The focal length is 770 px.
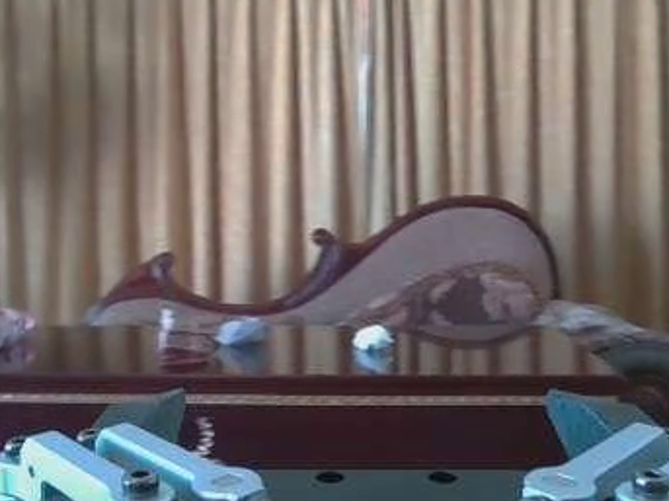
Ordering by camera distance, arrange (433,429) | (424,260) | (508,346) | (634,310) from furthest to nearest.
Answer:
(634,310) → (424,260) → (508,346) → (433,429)

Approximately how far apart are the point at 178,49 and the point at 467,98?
1.243 meters

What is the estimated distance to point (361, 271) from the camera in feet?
8.757

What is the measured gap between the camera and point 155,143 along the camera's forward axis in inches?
128.22

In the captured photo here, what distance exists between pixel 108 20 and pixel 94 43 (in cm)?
11.6

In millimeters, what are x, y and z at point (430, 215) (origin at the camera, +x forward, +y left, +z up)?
(2660, -332, 123)

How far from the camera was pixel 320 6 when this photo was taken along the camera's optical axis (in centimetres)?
317.4

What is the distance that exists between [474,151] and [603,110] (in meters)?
0.557

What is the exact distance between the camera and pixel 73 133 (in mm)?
3270

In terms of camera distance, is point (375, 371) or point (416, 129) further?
point (416, 129)

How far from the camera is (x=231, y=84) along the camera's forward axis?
126.49 inches

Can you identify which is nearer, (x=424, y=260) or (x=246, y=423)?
(x=246, y=423)

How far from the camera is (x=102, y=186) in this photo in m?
3.279

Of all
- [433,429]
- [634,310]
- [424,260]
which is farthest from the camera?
[634,310]

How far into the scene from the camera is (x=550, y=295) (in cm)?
262.0

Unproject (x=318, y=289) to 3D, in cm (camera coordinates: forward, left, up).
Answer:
(268.9, 5.4, -13.6)

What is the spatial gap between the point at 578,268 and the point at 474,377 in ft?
7.550

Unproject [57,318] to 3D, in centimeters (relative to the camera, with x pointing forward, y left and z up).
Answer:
(330.8, 119.9, -29.6)

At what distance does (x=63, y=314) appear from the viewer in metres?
3.307

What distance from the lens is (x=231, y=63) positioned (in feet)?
10.534

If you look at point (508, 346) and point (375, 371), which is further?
point (508, 346)

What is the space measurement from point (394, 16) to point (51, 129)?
1548mm

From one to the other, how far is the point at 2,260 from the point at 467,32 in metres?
2.222
